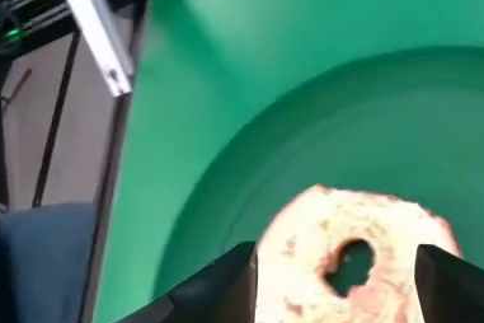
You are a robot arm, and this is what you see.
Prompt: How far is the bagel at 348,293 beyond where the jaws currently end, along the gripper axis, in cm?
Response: ~5.7 centimeters

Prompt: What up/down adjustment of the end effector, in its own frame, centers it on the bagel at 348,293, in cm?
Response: Down: 4.9 centimeters

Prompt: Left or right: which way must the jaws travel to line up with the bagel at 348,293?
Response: Right

